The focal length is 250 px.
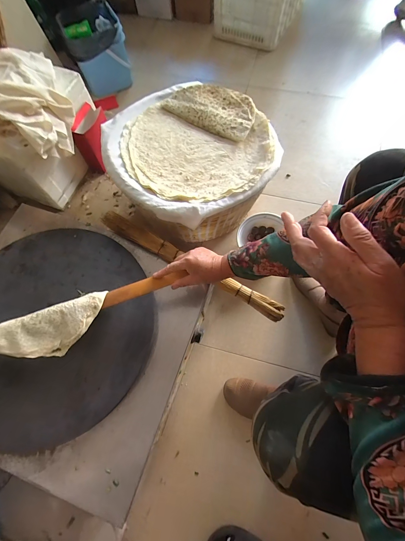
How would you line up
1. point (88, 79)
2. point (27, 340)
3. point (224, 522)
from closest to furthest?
point (27, 340) < point (224, 522) < point (88, 79)

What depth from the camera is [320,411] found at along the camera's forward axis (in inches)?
11.08

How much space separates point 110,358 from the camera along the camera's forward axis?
22.34 inches

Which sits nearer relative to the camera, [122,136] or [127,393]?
[127,393]

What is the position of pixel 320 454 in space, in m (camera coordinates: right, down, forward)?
(0.123, 0.191, 0.256)

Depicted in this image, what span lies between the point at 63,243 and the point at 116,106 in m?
0.880

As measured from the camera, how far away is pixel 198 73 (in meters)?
1.268

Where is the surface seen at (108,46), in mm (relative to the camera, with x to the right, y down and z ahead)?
(-410, -982, 1099)

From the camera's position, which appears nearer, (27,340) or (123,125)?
(27,340)

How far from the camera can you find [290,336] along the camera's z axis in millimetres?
767

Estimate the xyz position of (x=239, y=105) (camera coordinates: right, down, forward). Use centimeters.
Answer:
(11.3, -49.9, 75.8)

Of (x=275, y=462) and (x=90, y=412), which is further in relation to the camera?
(x=90, y=412)

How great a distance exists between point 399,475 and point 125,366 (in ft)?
1.649

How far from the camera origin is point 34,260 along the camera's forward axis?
2.200 ft

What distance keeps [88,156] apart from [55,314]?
71.7 cm

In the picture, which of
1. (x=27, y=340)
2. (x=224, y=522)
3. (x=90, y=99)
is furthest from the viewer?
(x=90, y=99)

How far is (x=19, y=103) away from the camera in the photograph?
72.0 cm

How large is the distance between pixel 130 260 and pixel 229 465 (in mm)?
604

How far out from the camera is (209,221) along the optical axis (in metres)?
0.705

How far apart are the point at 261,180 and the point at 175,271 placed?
33.6cm

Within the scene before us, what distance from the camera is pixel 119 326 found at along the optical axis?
0.589 meters

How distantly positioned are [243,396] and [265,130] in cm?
75.2

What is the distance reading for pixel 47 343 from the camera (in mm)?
516
